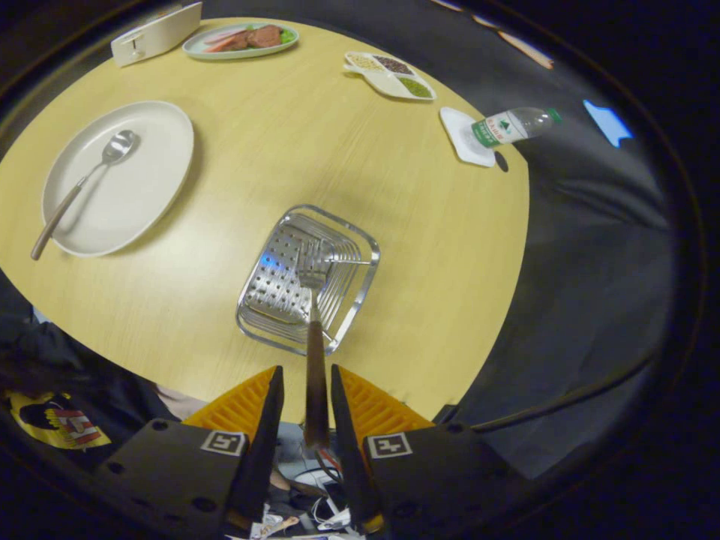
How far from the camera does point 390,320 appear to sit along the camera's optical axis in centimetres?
30.5

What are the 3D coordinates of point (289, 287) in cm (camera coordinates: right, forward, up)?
(-7.0, 23.7, -2.0)

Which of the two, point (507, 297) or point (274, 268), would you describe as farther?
point (507, 297)

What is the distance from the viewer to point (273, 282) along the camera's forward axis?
23.0 centimetres

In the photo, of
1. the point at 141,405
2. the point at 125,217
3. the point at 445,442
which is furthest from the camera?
the point at 141,405

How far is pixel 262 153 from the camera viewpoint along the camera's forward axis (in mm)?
228

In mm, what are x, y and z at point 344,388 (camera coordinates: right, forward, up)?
(-6, 114, -70)

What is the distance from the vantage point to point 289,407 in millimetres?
251

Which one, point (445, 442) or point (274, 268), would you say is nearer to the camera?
point (445, 442)

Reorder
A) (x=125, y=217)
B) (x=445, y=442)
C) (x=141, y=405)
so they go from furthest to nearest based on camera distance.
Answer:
(x=141, y=405), (x=125, y=217), (x=445, y=442)

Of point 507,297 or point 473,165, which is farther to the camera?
point 507,297

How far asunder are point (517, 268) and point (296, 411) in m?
0.503

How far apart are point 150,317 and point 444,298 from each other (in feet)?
1.237

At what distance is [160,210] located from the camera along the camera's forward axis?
0.164 m

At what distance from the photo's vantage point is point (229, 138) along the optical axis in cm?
21.0

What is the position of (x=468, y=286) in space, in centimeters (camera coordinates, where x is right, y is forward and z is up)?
(17.5, 36.9, -2.7)

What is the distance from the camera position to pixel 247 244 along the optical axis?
0.747ft

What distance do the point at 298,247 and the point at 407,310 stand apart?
0.555ft

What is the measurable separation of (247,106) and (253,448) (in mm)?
357

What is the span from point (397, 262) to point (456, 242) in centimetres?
11.6

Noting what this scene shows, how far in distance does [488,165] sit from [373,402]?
1.564 ft

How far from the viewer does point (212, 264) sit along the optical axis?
0.213 meters

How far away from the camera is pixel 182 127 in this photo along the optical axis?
16.4cm
